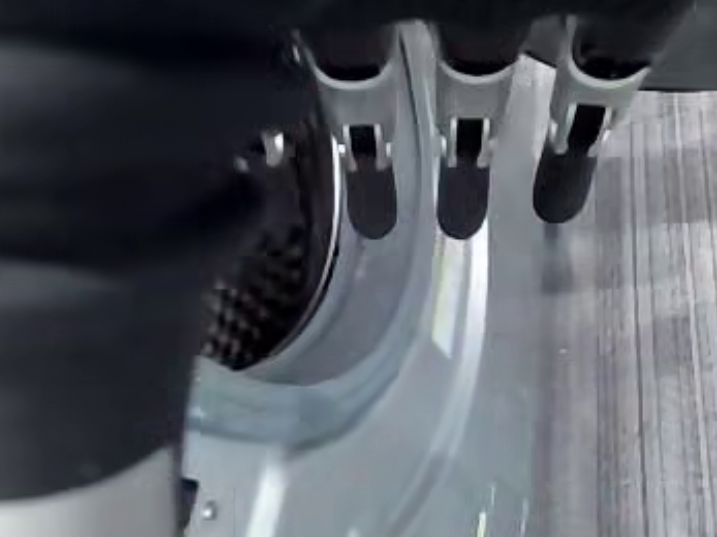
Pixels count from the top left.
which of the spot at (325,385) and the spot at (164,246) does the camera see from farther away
the spot at (325,385)

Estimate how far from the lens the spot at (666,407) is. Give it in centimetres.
50.9 cm

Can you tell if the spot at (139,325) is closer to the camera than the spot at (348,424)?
yes

